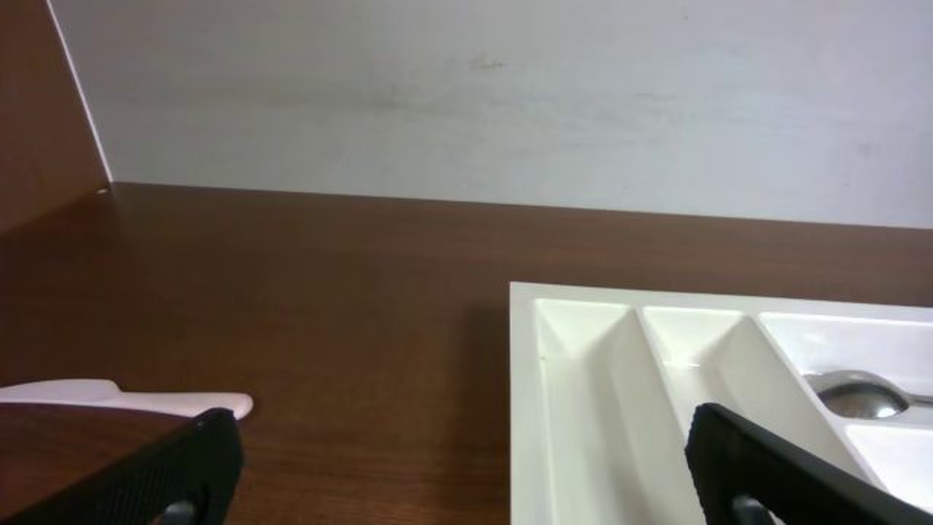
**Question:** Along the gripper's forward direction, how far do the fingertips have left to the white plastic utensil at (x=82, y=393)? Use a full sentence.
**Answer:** The gripper's remaining advance to be level with the white plastic utensil at (x=82, y=393) is 17.7 centimeters.

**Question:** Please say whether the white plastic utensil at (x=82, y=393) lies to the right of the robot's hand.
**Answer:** No

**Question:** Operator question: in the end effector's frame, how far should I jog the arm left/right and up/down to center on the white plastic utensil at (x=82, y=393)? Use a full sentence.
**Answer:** Aligning the claw with the white plastic utensil at (x=82, y=393) in the gripper frame takes 26.4 centimeters left and 14.8 centimeters down.

